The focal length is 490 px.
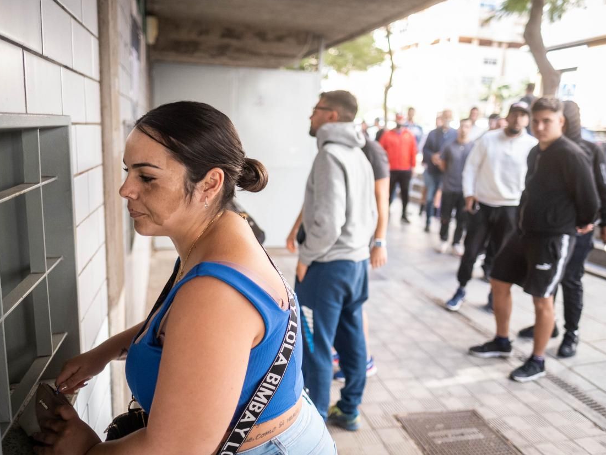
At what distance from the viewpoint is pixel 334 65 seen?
1718cm

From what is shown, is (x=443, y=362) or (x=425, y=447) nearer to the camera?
(x=425, y=447)

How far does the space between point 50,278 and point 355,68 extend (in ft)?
54.0

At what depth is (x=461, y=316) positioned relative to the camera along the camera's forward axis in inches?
201

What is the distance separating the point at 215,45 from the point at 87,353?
6126 mm

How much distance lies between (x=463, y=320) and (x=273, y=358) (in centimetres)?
428

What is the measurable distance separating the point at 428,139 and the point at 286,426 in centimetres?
817

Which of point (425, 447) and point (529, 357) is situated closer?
point (425, 447)

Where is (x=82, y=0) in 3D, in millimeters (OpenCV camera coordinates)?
(-762, -782, 1664)

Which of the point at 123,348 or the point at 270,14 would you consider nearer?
the point at 123,348

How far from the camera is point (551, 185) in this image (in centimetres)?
367

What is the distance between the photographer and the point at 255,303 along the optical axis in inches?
40.0

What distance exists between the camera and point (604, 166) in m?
3.96

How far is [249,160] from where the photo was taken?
1.41 m

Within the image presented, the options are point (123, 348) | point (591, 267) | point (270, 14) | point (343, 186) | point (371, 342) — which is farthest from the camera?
point (591, 267)

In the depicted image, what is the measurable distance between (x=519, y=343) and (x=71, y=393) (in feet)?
13.7

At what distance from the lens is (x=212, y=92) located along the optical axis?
676cm

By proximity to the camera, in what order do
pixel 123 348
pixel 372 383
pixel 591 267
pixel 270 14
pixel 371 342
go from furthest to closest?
pixel 591 267, pixel 270 14, pixel 371 342, pixel 372 383, pixel 123 348

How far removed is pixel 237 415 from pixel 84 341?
858 millimetres

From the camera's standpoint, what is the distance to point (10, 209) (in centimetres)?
133

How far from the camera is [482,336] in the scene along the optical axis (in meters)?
4.64

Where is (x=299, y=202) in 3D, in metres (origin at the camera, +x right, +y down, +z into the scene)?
(-0.05, -0.38, 7.31)

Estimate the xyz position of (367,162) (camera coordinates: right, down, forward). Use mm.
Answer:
(401, -408, 3072)
